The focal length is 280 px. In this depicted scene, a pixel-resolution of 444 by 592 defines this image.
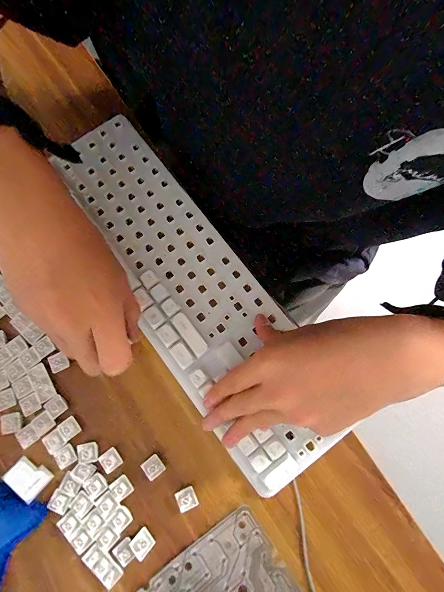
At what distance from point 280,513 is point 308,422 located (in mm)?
134

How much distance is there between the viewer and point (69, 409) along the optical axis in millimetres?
277

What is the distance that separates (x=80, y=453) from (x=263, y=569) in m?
0.201

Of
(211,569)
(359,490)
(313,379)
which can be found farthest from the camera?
(359,490)

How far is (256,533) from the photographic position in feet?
0.855

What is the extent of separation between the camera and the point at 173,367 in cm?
28.4

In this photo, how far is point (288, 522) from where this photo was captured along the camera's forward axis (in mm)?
266

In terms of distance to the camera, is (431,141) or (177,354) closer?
(431,141)

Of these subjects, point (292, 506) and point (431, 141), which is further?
point (292, 506)

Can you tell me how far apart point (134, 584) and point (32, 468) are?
13.9cm

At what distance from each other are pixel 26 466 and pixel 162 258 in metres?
0.238

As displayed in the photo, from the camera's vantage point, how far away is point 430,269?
18.61 inches

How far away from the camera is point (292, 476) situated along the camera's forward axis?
264 millimetres

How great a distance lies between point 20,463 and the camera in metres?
0.261

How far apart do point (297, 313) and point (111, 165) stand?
34.0cm

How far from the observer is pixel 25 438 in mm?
268

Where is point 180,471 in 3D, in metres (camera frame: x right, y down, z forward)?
(-0.042, 0.174, 0.275)

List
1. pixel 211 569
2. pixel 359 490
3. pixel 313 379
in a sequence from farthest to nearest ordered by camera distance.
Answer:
pixel 359 490 > pixel 211 569 > pixel 313 379

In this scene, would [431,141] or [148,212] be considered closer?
[431,141]

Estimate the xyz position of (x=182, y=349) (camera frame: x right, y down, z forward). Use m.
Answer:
(-0.041, 0.055, 0.285)

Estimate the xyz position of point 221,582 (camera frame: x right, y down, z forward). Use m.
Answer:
(-0.001, 0.260, 0.252)

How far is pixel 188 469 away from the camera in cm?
27.6

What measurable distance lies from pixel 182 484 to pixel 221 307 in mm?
178
